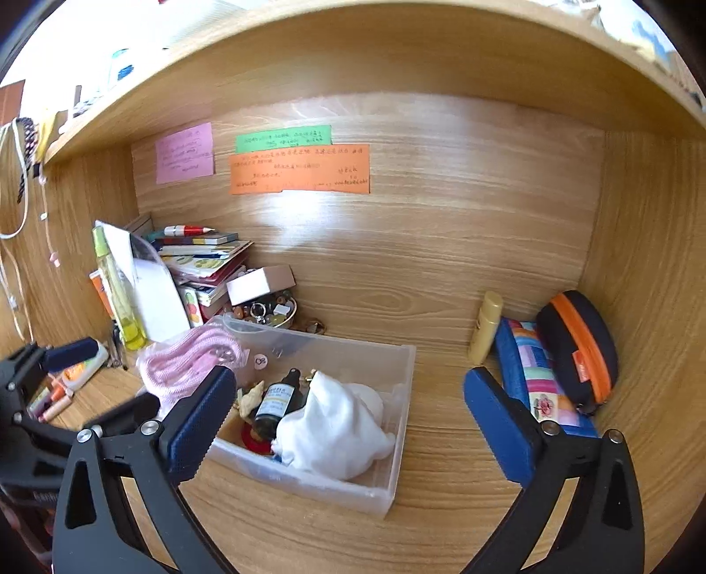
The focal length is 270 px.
Question: Which sits in front relative to the camera, the yellow tube at column 486, row 327 or the bottle at column 276, row 406?
Answer: the bottle

Question: Looking at this photo, is the black-orange case at column 578, row 349 or pixel column 341, row 120 farther from where the picture was taken?
Answer: pixel column 341, row 120

Question: In terms of distance from the camera, does pixel column 420, row 139 exceed the blue pouch at column 530, row 380? Answer yes or no.
Answer: yes

Question: Tell me the distance from the viewpoint to pixel column 529, row 219. Give it in mm. No need to be exact.
Answer: 287 mm

Question: what is distance between the blue pouch at column 530, row 380 and the yellow tube at column 486, row 327
Give it in mm. No need to be exact.
Answer: 98 mm

Question: Straight-line distance, pixel column 288, row 124 to the black-orange case at column 578, row 349, in mm? No need to be exact.
Answer: 430 mm

Question: Quick one: depth of pixel column 288, row 124, in mm? No need to be exact.
Answer: 297 mm

Question: i need the depth for pixel column 234, row 202
Give it in mm. No need to be exact.
Answer: 369 mm

